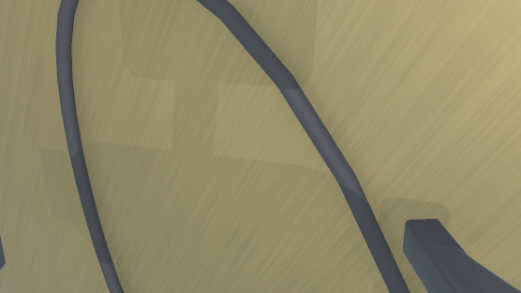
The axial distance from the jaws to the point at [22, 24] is 8 centimeters.
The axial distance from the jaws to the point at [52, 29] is 7 centimeters.
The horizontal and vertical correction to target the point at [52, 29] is 6 centimeters to the left and 5 centimeters up.
